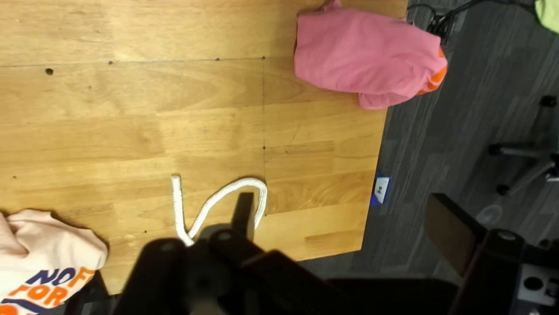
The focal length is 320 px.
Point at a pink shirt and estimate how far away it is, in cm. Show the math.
Position in the image: (362, 56)
Edge pixels: (296, 37), (440, 83)
Apparent span = sqrt((440 - 296)**2 + (83 - 37)**2) = 151 px
Actual span ~ 21.0 cm
Distance = focal length * actual span / apparent span = 320 * 21.0 / 151 = 44.5 cm
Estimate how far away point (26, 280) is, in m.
0.50
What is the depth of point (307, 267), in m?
2.08
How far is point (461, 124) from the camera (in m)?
1.80
